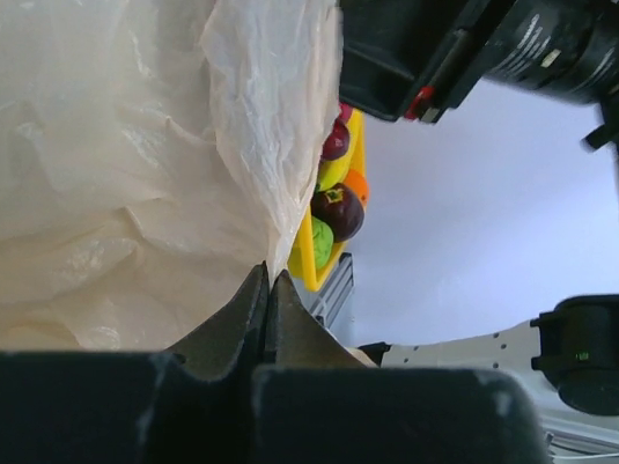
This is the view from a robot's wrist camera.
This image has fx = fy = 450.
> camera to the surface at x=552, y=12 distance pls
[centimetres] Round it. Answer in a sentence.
The camera sees the surface at x=552, y=12 at a depth of 20 centimetres.
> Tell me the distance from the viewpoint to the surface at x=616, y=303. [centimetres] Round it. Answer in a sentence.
Seen from the camera, the surface at x=616, y=303 lies at a depth of 42 centimetres.
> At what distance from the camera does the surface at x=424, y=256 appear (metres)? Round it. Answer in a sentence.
In camera coordinates, the surface at x=424, y=256 has a depth of 0.84 metres.
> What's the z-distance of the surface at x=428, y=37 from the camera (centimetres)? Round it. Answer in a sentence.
Seen from the camera, the surface at x=428, y=37 lies at a depth of 20 centimetres.
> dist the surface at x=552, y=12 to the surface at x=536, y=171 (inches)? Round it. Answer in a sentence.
The distance of the surface at x=552, y=12 from the surface at x=536, y=171 is about 22 inches.
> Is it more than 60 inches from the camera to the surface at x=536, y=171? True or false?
false
